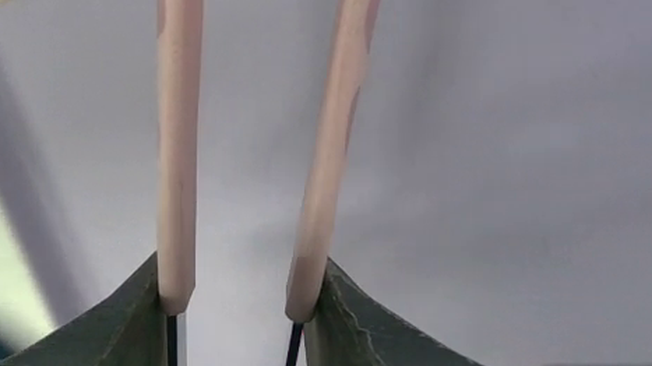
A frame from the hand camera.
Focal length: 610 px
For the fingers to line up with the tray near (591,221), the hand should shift 9 cm right.
